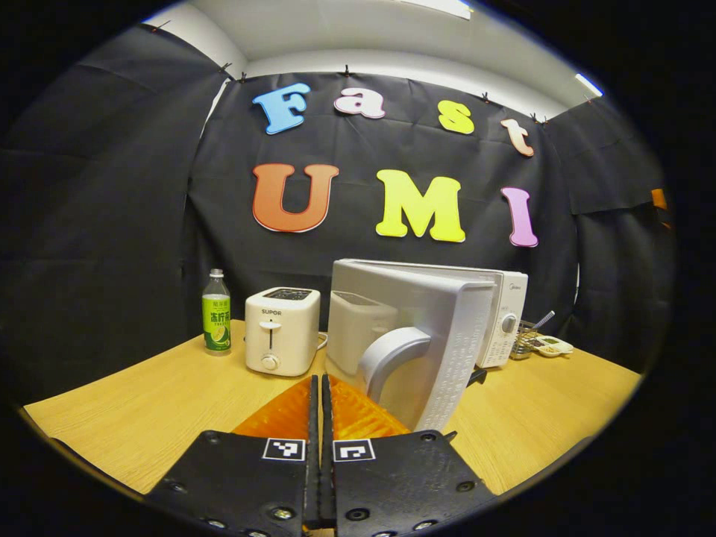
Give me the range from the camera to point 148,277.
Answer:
around 0.548 m
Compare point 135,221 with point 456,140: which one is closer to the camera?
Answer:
point 135,221
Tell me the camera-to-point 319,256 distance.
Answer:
around 0.790 m
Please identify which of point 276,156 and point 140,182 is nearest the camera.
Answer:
point 140,182
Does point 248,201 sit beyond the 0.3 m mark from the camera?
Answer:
yes
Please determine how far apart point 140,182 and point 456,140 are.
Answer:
around 1.239 m
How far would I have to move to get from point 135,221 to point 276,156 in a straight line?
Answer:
around 0.575 m
